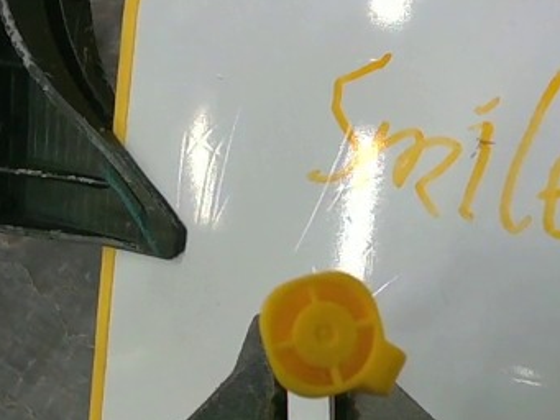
<question>Camera distance of the point at (x=94, y=258) in cm?</question>
<answer>41.5 centimetres</answer>
<question>The point at (x=526, y=328) vs the point at (x=86, y=20), which is nearer the lens?</question>
<answer>The point at (x=526, y=328)</answer>
<question>Let me know the depth of the point at (x=498, y=394). Give it in cm.</question>
<answer>18.9 centimetres</answer>
<question>i need the depth for the point at (x=322, y=97)
Give it in cm.</question>
<answer>21.1 centimetres</answer>
<question>Camera-to-point at (x=396, y=402) range in cm?</question>
<answer>9.2 centimetres</answer>
<question>Using depth, how far is the point at (x=498, y=394) from the point at (x=94, y=258) in cm?</question>
<answer>29.3 centimetres</answer>
<question>What's the as-the-crow-flies distance from the point at (x=293, y=356) to the point at (x=396, y=402) in cm?</question>
<answer>1.7 centimetres</answer>
